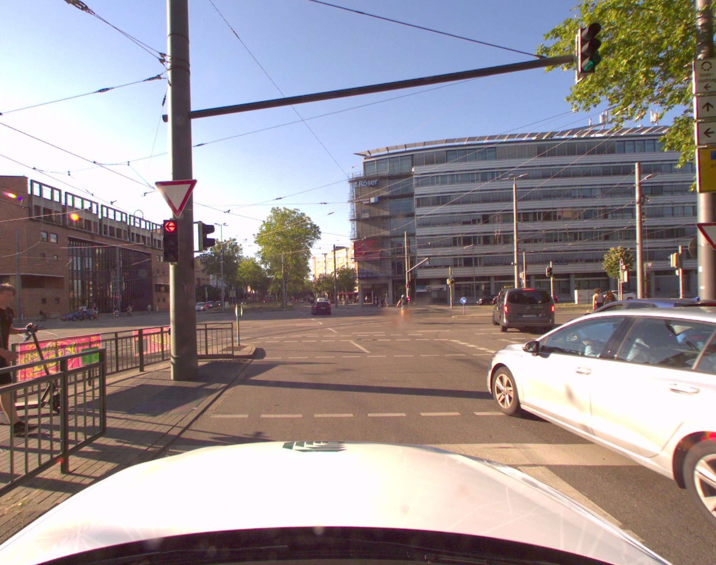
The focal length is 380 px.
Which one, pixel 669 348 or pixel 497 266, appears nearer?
pixel 669 348

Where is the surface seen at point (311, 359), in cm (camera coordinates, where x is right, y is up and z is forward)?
(-125, -194, 954)

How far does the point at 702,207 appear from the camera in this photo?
64816mm

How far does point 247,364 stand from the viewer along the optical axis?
887 cm

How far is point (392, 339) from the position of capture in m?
14.4

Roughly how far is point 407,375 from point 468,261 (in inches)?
2470

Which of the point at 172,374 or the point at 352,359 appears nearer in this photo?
the point at 172,374

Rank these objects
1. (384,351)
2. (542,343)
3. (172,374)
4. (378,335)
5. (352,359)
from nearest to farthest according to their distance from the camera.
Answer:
(542,343)
(172,374)
(352,359)
(384,351)
(378,335)

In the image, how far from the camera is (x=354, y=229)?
64.8 meters

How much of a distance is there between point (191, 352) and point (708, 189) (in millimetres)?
13811

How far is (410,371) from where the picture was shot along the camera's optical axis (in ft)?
26.4

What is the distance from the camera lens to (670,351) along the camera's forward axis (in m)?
3.54

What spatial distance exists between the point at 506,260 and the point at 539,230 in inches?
265

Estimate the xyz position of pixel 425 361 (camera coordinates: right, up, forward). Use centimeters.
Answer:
(153, -188, 927)

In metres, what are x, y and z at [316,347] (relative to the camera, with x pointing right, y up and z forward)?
(-1.40, -2.06, 11.99)

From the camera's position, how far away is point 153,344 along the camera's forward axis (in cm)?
850

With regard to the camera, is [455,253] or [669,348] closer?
[669,348]

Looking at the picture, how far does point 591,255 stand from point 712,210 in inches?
748

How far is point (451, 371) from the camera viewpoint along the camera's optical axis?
810 centimetres

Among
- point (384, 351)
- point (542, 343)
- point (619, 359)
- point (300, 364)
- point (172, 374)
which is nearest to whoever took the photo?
point (619, 359)

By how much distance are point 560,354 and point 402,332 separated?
1275cm

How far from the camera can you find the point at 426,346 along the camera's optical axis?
1219cm

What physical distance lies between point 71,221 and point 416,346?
6727 cm
